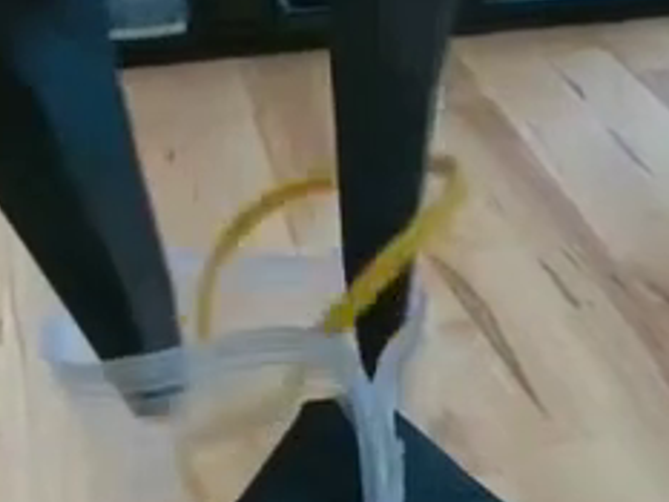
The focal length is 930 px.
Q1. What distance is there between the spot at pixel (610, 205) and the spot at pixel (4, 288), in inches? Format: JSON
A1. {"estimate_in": 11.0}

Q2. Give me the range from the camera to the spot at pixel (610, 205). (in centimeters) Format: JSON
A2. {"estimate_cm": 44.8}

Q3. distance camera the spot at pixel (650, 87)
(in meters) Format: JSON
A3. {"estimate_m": 0.553}

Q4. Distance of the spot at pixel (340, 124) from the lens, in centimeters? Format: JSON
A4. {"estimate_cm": 10.9}

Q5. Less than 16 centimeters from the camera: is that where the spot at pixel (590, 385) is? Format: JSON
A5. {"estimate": false}

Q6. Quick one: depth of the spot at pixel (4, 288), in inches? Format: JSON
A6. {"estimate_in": 15.6}

